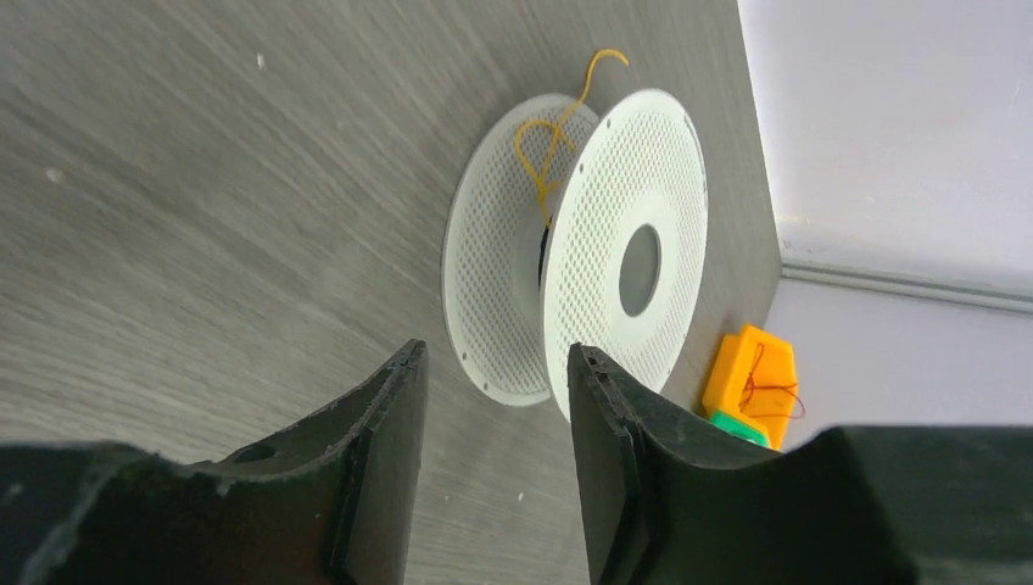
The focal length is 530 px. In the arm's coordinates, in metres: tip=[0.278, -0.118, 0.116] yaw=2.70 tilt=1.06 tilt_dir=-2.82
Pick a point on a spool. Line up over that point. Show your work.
Spool: pixel (635, 244)
Where the gripper would land: (302, 302)
Gap right in the picture ≈ 0.166 m
Gap up in the picture ≈ 0.012 m
Picture right, in the arm's axes = (cos(yaw), sin(yaw)) = (cos(2.70), sin(2.70)) = (-0.904, 0.427)
Picture up, in the arm's axes = (-sin(yaw), cos(yaw)) = (-0.427, -0.904)
Move = gap right × picture right + gap up × picture up = 0.166 × (-0.904, 0.427) + 0.012 × (-0.427, -0.904) = (-0.155, 0.060) m
Goal = tip + move = (0.278, -0.118) + (-0.155, 0.060) = (0.123, -0.058) m
Length of the move = √((-0.155)² + 0.060²) = 0.166 m
Lined up before moving (within 0.02 m)? 0.166 ≥ 0.02, so no
